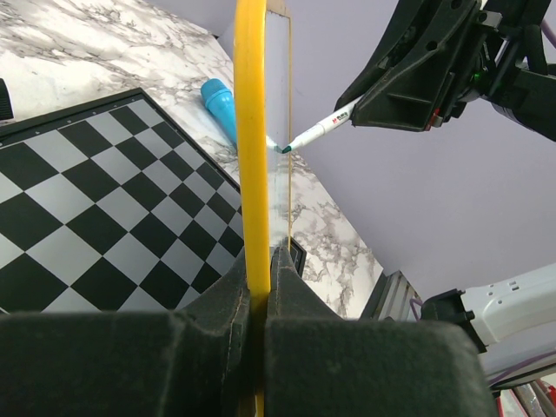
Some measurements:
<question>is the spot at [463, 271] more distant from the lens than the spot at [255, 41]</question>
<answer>Yes</answer>
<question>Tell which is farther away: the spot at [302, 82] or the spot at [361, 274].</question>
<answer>The spot at [302, 82]</answer>
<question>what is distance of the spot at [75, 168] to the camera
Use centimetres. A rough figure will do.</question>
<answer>29 centimeters</answer>
